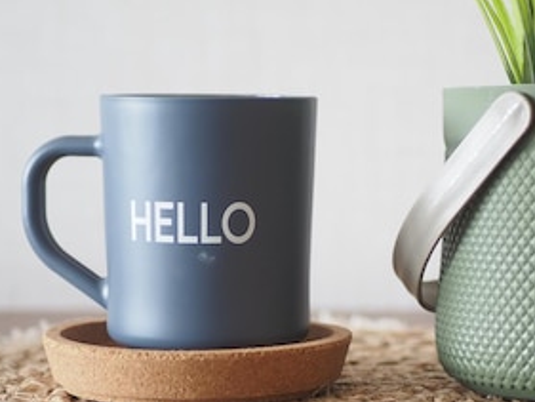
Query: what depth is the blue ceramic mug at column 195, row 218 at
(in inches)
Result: roughly 31 in
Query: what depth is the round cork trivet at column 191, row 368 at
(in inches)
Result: roughly 31 in
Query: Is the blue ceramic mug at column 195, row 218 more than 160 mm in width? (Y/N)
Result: N
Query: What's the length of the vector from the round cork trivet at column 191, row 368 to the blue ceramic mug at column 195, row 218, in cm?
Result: roughly 6 cm
